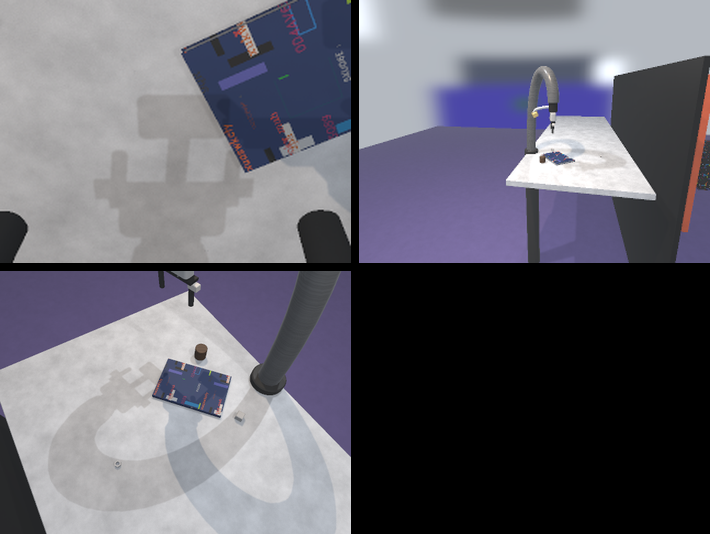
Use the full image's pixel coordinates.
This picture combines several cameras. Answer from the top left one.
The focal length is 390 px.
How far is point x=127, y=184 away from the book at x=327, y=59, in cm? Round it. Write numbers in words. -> twenty centimetres
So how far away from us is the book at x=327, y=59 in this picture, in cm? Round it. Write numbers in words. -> twenty-seven centimetres
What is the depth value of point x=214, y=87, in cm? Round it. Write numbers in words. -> twenty-nine centimetres
